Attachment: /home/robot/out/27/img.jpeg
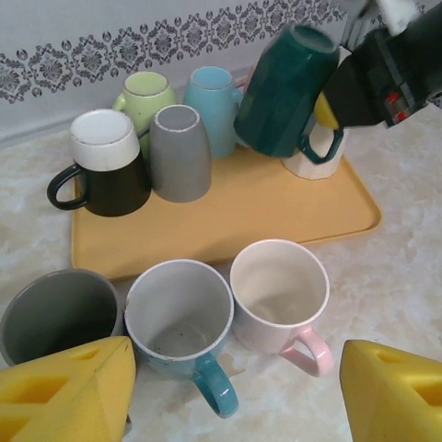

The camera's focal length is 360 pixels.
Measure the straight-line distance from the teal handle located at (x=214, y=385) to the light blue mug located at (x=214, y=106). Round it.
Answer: In the real scene, the teal handle located at (x=214, y=385) and the light blue mug located at (x=214, y=106) are separated by 34 centimetres, point to point.
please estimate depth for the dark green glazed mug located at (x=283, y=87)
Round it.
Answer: The range from the camera to the dark green glazed mug located at (x=283, y=87) is 33 centimetres.
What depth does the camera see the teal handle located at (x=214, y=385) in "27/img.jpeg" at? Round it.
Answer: The distance from the camera to the teal handle located at (x=214, y=385) in "27/img.jpeg" is 25 centimetres.
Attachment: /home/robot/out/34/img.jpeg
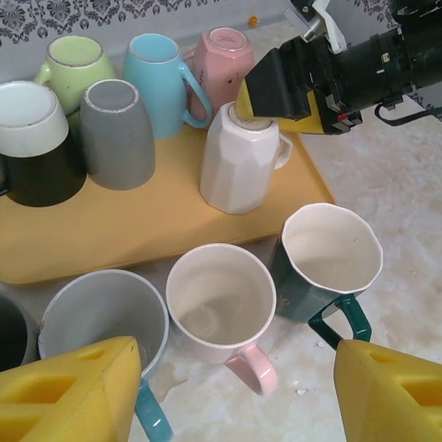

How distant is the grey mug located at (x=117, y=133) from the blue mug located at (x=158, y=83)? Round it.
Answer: Taking depth into account, the blue mug located at (x=158, y=83) and the grey mug located at (x=117, y=133) are 9 centimetres apart.
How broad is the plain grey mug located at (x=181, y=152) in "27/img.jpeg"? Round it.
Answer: The estimated width of the plain grey mug located at (x=181, y=152) in "27/img.jpeg" is 7 centimetres.
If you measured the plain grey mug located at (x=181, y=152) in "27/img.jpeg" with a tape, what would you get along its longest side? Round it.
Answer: Measured end to end, the plain grey mug located at (x=181, y=152) in "27/img.jpeg" is approximately 12 centimetres.
